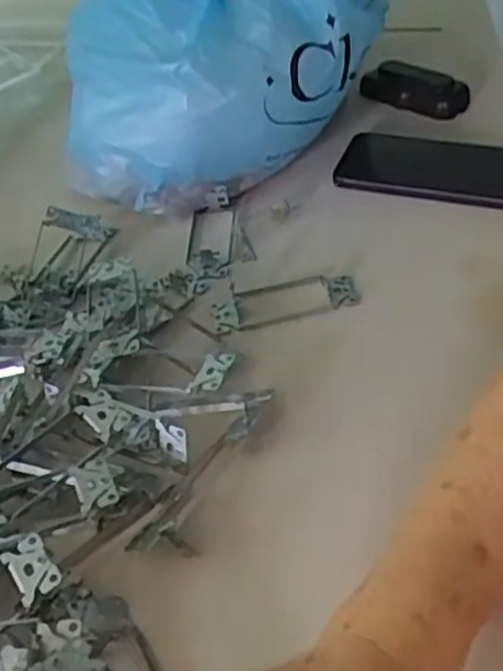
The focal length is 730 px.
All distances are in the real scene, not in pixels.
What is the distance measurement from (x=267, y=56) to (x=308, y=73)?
0.04 m

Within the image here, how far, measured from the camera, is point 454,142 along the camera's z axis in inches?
25.53

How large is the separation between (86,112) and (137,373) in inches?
9.87

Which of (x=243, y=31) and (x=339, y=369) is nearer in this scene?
(x=339, y=369)

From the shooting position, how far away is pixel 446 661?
10.77 inches

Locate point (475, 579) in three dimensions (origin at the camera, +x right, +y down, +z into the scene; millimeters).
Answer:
(90, 99, 295)

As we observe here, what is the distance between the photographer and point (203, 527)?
413 mm

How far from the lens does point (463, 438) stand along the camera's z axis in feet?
1.14

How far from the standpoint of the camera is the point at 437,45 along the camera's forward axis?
875 millimetres

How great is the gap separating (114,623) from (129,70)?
41.3cm

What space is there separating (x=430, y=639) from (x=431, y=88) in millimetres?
563

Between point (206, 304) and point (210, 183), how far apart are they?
0.404 ft

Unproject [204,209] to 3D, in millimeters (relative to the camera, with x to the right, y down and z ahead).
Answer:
(-41, -109, 631)

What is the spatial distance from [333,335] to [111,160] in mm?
246

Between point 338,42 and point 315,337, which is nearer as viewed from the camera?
point 315,337

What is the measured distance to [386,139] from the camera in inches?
26.10

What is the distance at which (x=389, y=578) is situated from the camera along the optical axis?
303 mm

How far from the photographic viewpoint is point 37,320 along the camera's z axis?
0.54 m

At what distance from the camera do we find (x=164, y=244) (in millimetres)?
634

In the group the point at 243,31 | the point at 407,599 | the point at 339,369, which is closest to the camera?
the point at 407,599

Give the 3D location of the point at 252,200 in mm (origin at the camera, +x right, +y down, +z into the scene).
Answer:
(1, -116, 625)

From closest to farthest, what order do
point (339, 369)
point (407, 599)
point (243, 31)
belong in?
point (407, 599)
point (339, 369)
point (243, 31)

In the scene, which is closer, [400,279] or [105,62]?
[400,279]
